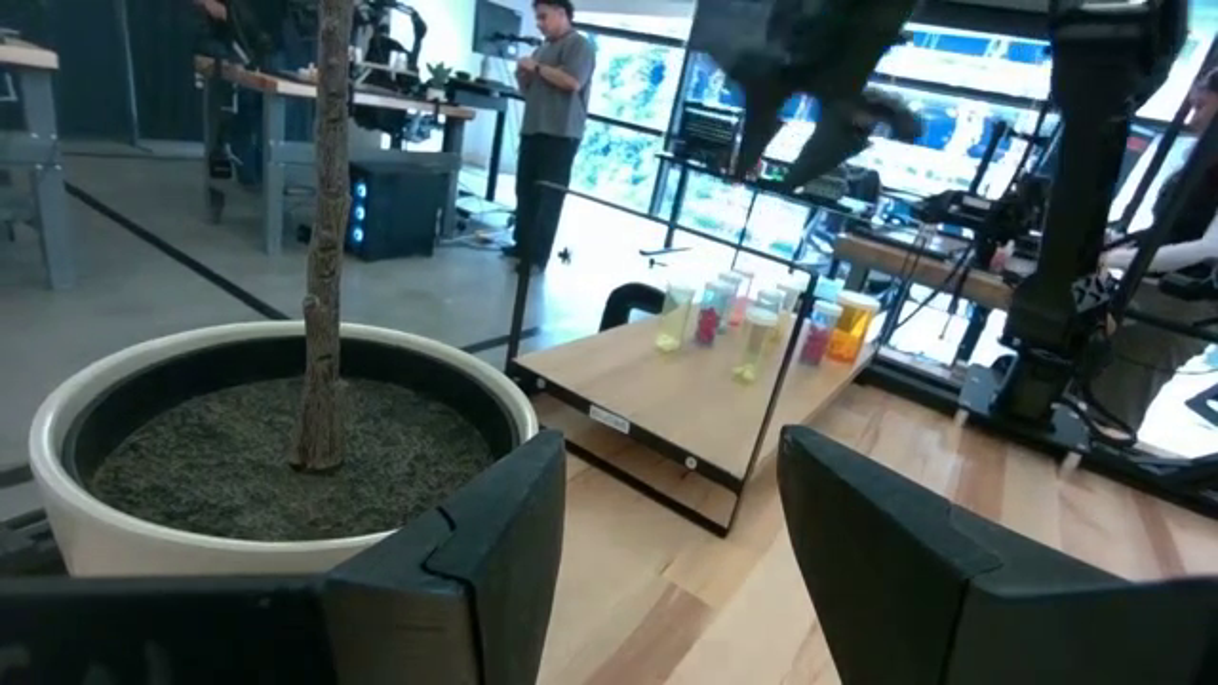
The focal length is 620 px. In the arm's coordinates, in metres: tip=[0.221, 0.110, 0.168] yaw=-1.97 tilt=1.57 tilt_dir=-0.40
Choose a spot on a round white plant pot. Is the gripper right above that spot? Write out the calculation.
Round white plant pot: pixel (111, 545)
Spot straight below the gripper: below the image
Gap right in the image ≈ -0.109 m
Gap up in the image ≈ 0.012 m
Image right, in the arm's axes = (cos(yaw), sin(yaw)) = (cos(-1.97), sin(-1.97)) = (-0.389, -0.921)
Image up, in the arm's axes = (-sin(yaw), cos(yaw)) = (0.921, -0.389)
Move = gap right × image right + gap up × image up = -0.109 × (-0.389, -0.921) + 0.012 × (0.921, -0.389) = (0.053, 0.096) m
Goal = tip + move = (0.221, 0.110) + (0.053, 0.096) = (0.274, 0.206) m
Length of the move = √(0.053² + 0.096²) = 0.110 m
Lined up (within 0.02 m)? 0.110 ≥ 0.02, so no
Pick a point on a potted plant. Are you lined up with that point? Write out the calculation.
Potted plant: pixel (231, 459)
Spot straight below the gripper: below the image
Gap right in the image ≈ -0.112 m
Gap up in the image ≈ 0.062 m
Image right, in the arm's axes = (cos(yaw), sin(yaw)) = (cos(-1.97), sin(-1.97)) = (-0.389, -0.921)
Image up, in the arm's axes = (-sin(yaw), cos(yaw)) = (0.921, -0.389)
Move = gap right × image right + gap up × image up = -0.112 × (-0.389, -0.921) + 0.062 × (0.921, -0.389) = (0.101, 0.079) m
Goal = tip + move = (0.221, 0.110) + (0.101, 0.079) = (0.322, 0.189) m
Length of the move = √(0.101² + 0.079²) = 0.128 m
Lined up (within 0.02 m)? 0.128 ≥ 0.02, so no
